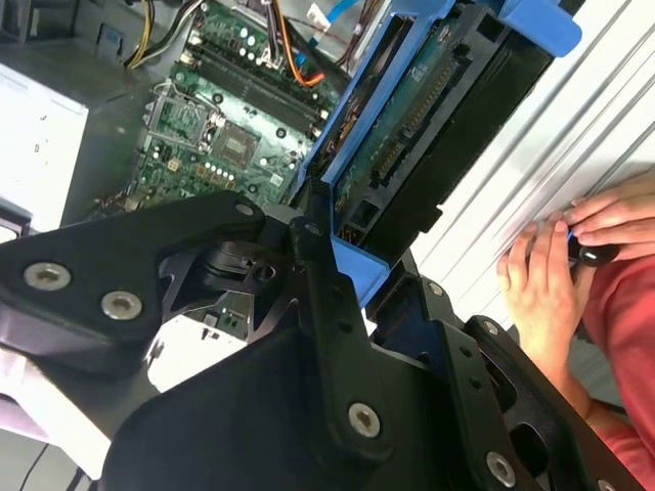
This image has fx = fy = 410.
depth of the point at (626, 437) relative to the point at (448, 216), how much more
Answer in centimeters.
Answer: approx. 9 cm
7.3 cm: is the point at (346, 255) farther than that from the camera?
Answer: yes
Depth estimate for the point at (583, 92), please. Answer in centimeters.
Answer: approx. 43 cm
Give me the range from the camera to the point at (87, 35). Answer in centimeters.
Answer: approx. 41 cm
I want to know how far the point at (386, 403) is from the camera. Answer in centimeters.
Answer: approx. 7 cm
